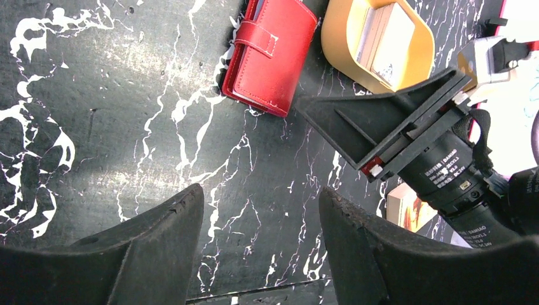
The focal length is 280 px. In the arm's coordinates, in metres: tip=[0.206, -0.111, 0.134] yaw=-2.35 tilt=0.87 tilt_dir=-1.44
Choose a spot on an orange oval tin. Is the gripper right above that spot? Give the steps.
Orange oval tin: pixel (337, 44)
Spot straight below the gripper: (181, 150)
Error right in the image ≈ 0.160 m
Error up in the image ≈ 0.099 m
Image right, in the arm's axes = (cos(yaw), sin(yaw)) = (cos(-2.35), sin(-2.35)) = (-0.703, -0.711)
Image up, in the arm's axes = (-sin(yaw), cos(yaw)) = (0.711, -0.703)
Move = error right · image right + error up · image up = 0.160 · (-0.703, -0.711) + 0.099 · (0.711, -0.703) = (-0.042, -0.183) m
New position = tip + move = (0.206, -0.111) + (-0.042, -0.183) = (0.164, -0.294) m
Distance to move = √((-0.042)² + (-0.183)²) = 0.188 m
Lined up (within 0.02 m)? 0.188 ≥ 0.02, so no
